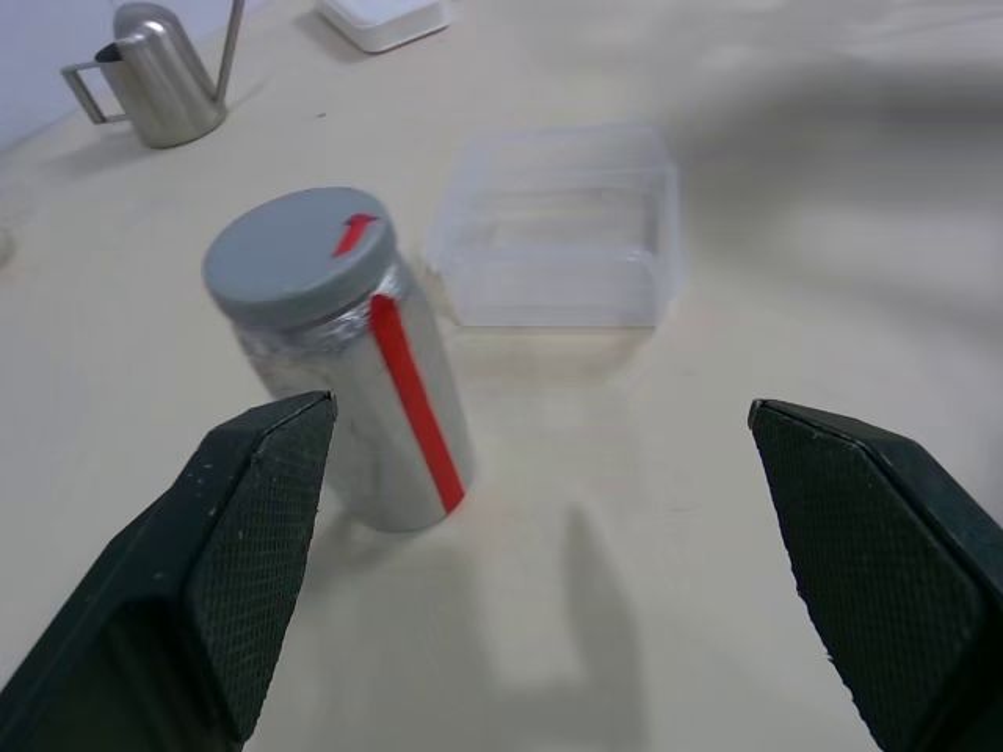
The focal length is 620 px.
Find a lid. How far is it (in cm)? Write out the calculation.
Position in the image: (304, 254)
Edges: (215, 300), (386, 215)
Size in pixels = √((386 - 215)² + (300 - 215)²) = 191 px
Real size ≈ 4.6 cm
Distance = focal length · real size / size in pixels = 620 · 4.6 / 191 = 14.9 cm
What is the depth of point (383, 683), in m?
0.180
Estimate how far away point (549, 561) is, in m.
0.196
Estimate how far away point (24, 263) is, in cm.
41.7
